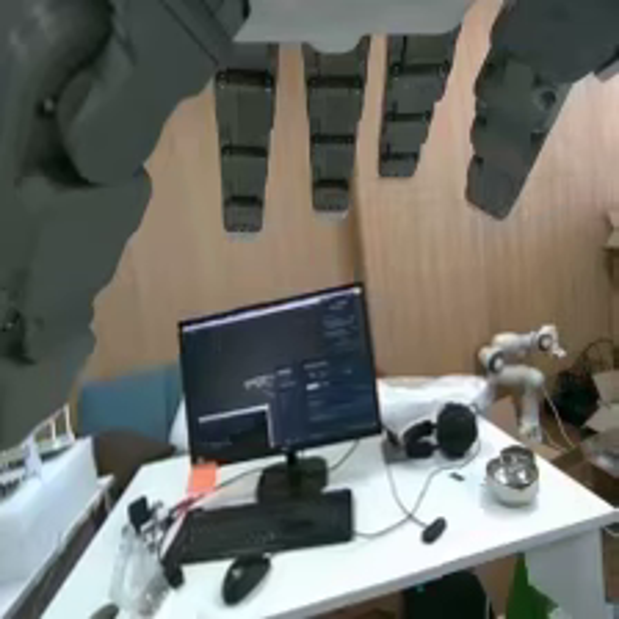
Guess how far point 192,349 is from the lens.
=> About 106.5cm from the camera.
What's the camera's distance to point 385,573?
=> Somewhere near 72.1cm.
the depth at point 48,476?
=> The camera is 102.8cm from point 48,476.
